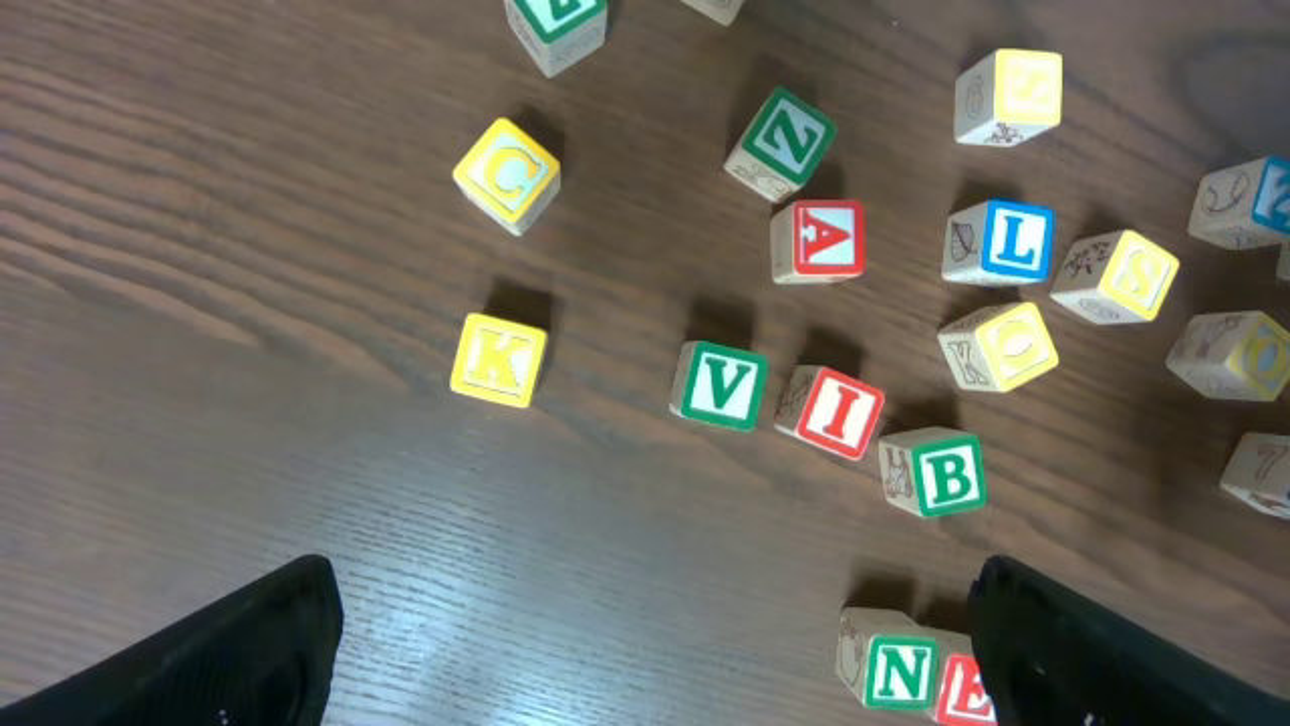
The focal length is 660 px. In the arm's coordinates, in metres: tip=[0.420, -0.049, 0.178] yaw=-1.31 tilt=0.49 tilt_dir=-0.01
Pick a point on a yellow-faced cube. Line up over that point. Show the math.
Yellow-faced cube: pixel (508, 170)
Spot straight below the gripper: (586, 452)
Error right in the image ≈ -0.031 m
Error up in the image ≈ 0.109 m
Image right, in the arm's axes = (cos(yaw), sin(yaw)) = (cos(-1.31), sin(-1.31)) = (0.258, -0.966)
Image up, in the arm's axes = (-sin(yaw), cos(yaw)) = (0.966, 0.258)
Move = error right × image right + error up × image up = -0.031 × (0.258, -0.966) + 0.109 × (0.966, 0.258) = (0.097, 0.058) m
Goal = tip + move = (0.420, -0.049) + (0.097, 0.058) = (0.517, 0.009) m
Distance to move = √(0.097² + 0.058²) = 0.113 m
Lined up before moving (within 0.02 m)? 0.113 ≥ 0.02, so no
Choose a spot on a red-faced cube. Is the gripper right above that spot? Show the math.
Red-faced cube: pixel (831, 406)
Spot straight below the gripper: (586, 452)
Error right in the image ≈ 0.095 m
Error up in the image ≈ 0.021 m
Image right, in the arm's axes = (cos(yaw), sin(yaw)) = (cos(-1.31), sin(-1.31)) = (0.258, -0.966)
Image up, in the arm's axes = (-sin(yaw), cos(yaw)) = (0.966, 0.258)
Move = error right × image right + error up × image up = 0.095 × (0.258, -0.966) + 0.021 × (0.966, 0.258) = (0.045, -0.086) m
Goal = tip + move = (0.420, -0.049) + (0.045, -0.086) = (0.465, -0.135) m
Distance to move = √(0.045² + (-0.086)²) = 0.097 m
Lined up (within 0.02 m)? 0.097 ≥ 0.02, so no
